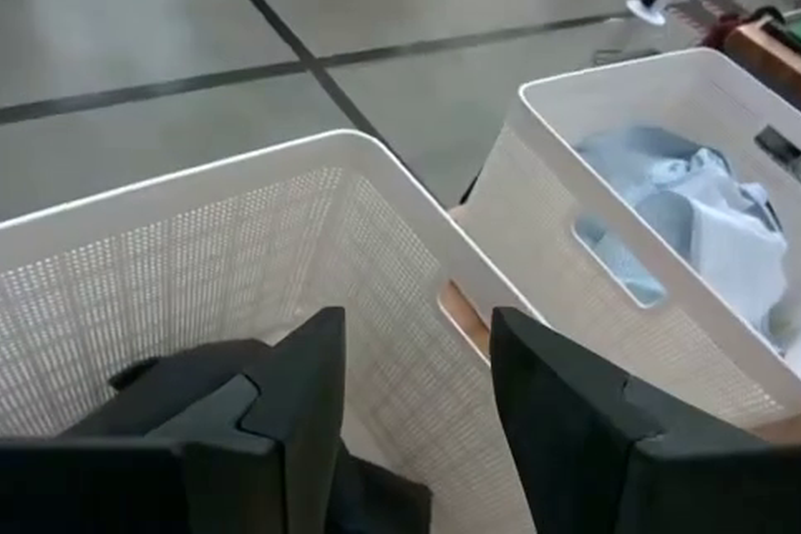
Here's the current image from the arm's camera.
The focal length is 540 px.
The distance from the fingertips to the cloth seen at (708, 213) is 44 centimetres.
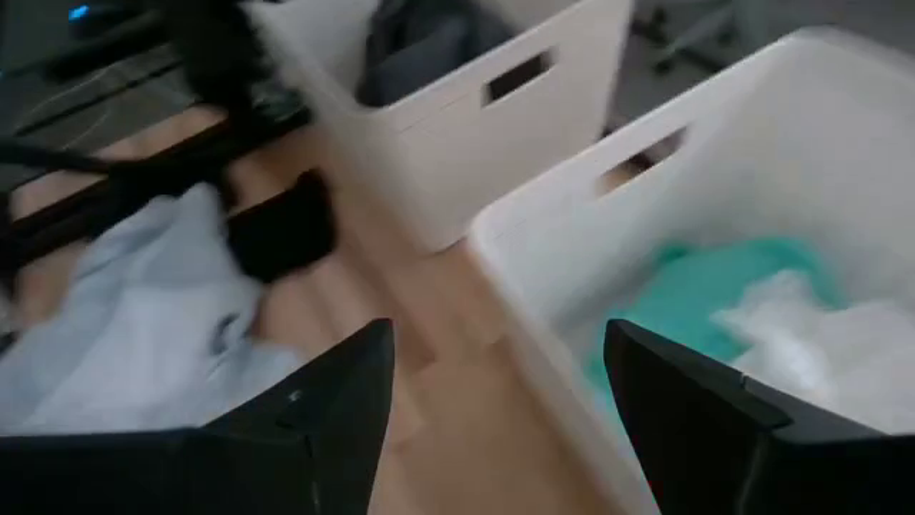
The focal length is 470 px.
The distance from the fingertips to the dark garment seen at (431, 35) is 44 centimetres.
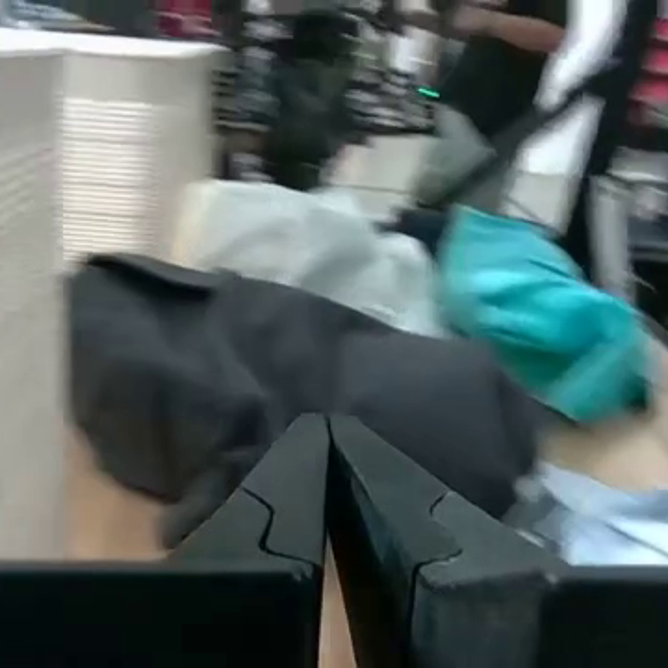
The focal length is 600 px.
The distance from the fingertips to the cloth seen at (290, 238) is 36 centimetres.
